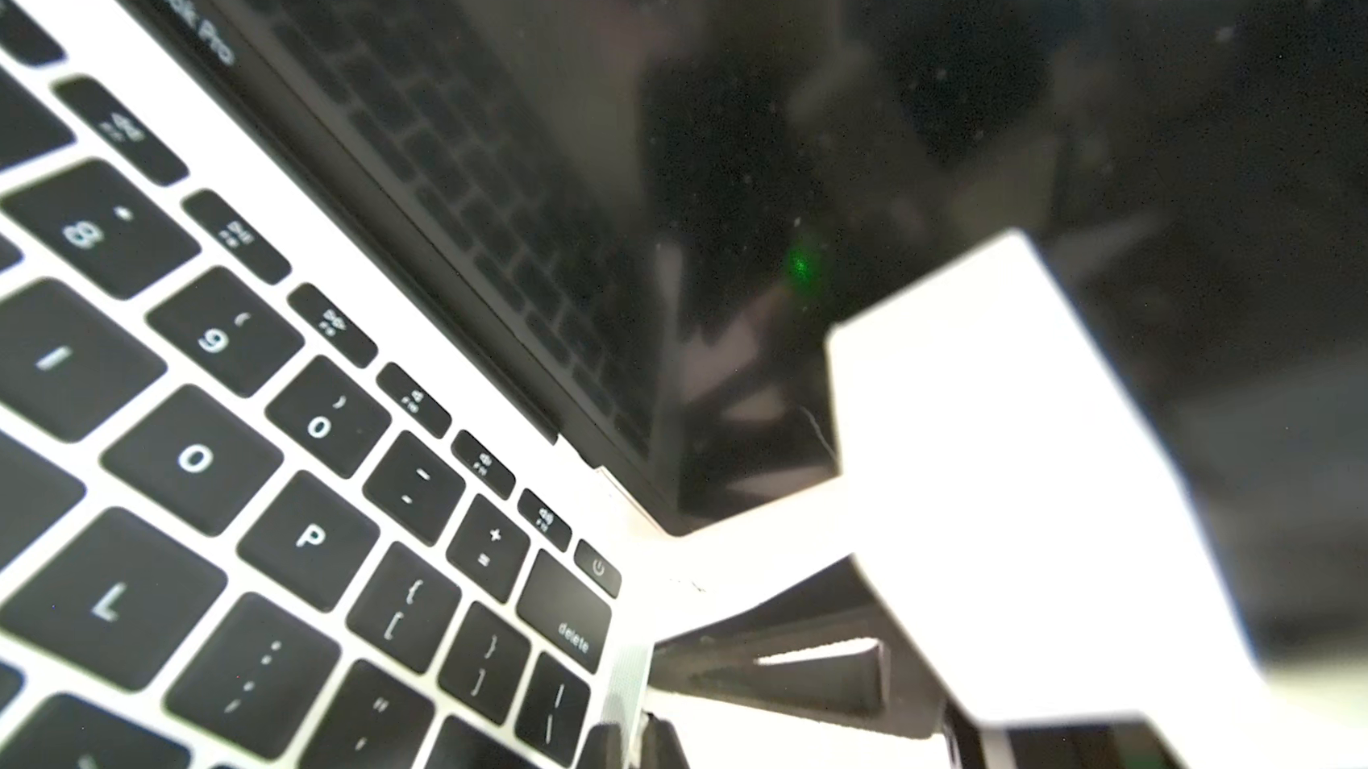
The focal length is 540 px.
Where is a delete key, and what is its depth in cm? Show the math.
Position in the image: (567, 617)
Endpoints: (545, 637), (587, 586)
Span in pixels = √((587 − 545)² + (637 − 586)²) = 66 px
Real span ≈ 1.5 cm
Distance from the camera = focal length × real span / span in pixels = 540 × 1.5 / 66 = 12.3 cm
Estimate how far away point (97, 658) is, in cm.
6.4
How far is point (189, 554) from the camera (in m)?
0.073
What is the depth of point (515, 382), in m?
0.134
